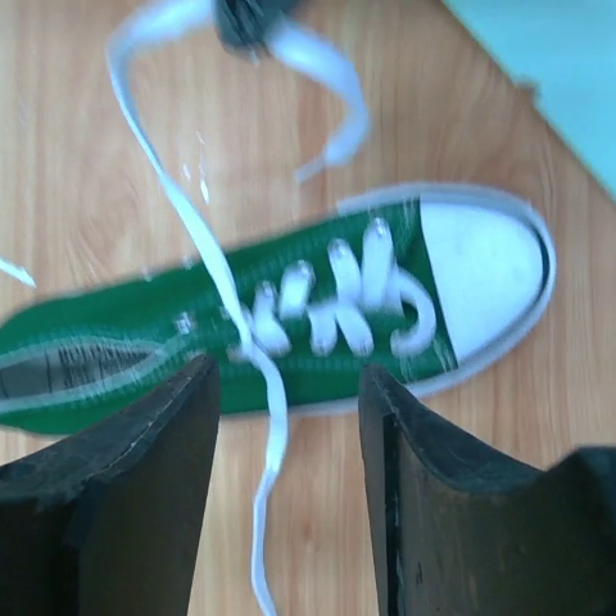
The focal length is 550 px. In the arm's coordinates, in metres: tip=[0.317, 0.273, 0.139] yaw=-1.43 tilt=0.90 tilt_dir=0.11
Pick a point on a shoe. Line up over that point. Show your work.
Shoe: pixel (403, 288)
Going straight down, the gripper lands at: (290, 353)
Offset right in the image ~ 0.046 m
Offset up in the image ~ 0.026 m
Image right, in the arm's axes = (cos(yaw), sin(yaw)) = (cos(-1.43), sin(-1.43)) = (0.140, -0.990)
Image up, in the arm's axes = (-sin(yaw), cos(yaw)) = (0.990, 0.140)
Move = offset right * image right + offset up * image up = 0.046 * (0.140, -0.990) + 0.026 * (0.990, 0.140) = (0.032, -0.042) m
Goal = tip + move = (0.317, 0.273) + (0.032, -0.042) = (0.349, 0.231) m
Distance to move = sqrt(0.032**2 + (-0.042)**2) = 0.053 m
Lined up before the move (within 0.02 m)? 0.053 >= 0.02, so no
